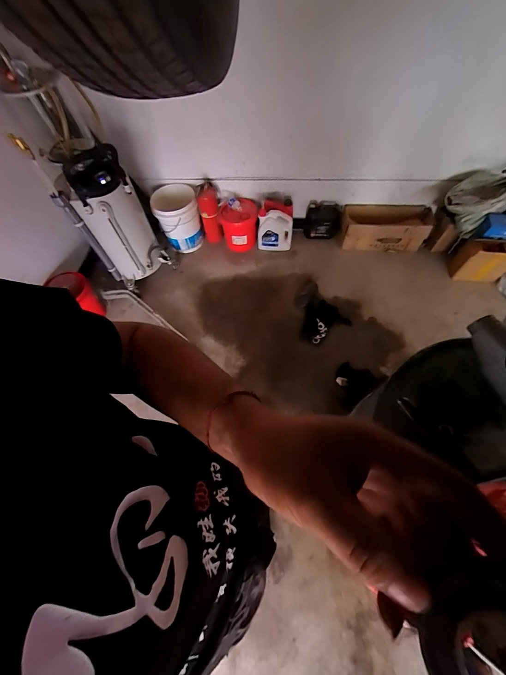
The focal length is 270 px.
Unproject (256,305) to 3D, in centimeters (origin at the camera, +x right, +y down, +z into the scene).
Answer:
(1.9, -20.7, 174.5)

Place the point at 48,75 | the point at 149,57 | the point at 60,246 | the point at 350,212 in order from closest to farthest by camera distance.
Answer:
the point at 149,57 → the point at 48,75 → the point at 60,246 → the point at 350,212

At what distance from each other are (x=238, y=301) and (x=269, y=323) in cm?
25.2

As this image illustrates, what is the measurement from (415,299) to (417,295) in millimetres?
31

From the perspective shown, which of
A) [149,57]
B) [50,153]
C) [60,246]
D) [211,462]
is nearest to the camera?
[149,57]

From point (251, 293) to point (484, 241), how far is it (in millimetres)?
1451

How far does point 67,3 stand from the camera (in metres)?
0.20

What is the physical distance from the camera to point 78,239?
1467 millimetres

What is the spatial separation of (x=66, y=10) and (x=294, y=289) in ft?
5.20

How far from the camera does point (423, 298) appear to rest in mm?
1830

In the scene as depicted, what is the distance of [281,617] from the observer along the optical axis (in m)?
1.07

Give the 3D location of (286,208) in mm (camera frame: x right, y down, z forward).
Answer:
(223, -873, 1829)

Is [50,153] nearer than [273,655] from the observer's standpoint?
No

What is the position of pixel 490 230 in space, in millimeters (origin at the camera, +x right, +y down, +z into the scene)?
(1470, -664, 1673)

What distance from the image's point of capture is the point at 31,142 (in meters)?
1.13

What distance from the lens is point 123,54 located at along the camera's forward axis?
252mm

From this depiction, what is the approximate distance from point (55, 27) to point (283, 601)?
5.251 ft

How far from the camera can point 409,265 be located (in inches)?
74.20

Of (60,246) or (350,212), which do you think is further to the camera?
(350,212)

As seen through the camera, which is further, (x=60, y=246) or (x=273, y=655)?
(x=60, y=246)

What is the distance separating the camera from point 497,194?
156.8 cm

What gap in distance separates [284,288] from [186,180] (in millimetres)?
922

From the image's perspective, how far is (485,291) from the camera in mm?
1730
